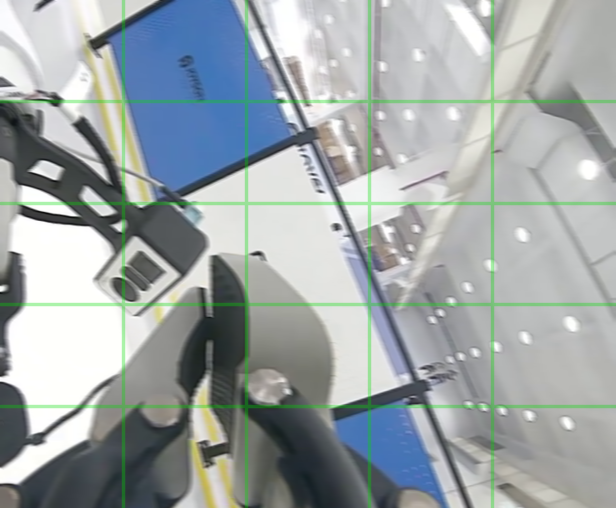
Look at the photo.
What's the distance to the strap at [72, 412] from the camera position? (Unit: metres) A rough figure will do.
Around 0.5 m.
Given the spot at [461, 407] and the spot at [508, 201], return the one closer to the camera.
The spot at [508, 201].
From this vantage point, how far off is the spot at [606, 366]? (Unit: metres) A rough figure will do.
Around 4.1 m.
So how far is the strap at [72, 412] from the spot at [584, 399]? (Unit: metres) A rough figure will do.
Around 5.1 m.
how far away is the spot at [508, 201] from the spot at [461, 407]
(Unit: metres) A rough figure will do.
Around 2.6 m.
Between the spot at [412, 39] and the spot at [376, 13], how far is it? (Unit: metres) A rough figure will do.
Around 0.5 m.
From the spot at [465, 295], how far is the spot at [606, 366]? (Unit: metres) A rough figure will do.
Around 1.8 m.
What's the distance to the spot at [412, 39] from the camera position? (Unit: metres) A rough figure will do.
Around 4.1 m.
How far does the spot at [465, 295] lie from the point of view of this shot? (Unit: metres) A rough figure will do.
Around 5.7 m.
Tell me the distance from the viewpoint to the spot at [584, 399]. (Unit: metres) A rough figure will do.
Around 4.5 m.
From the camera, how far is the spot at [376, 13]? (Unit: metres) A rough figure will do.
Around 4.3 m.
